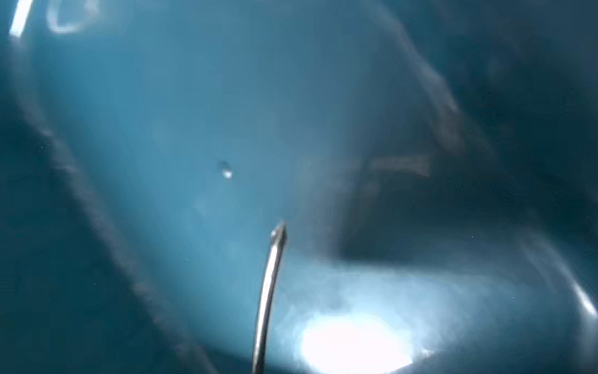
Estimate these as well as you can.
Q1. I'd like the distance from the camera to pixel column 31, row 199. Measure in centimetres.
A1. Roughly 13.7 centimetres.

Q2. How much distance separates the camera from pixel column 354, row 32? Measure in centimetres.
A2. Looks like 9.6 centimetres.

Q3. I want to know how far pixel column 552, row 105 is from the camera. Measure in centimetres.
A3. Looks like 8.8 centimetres.

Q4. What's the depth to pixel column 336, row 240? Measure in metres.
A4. It's roughly 0.113 metres from the lens.

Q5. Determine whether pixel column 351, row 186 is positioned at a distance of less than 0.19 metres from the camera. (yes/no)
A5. Yes.

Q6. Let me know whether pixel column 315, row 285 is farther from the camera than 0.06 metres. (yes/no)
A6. Yes.

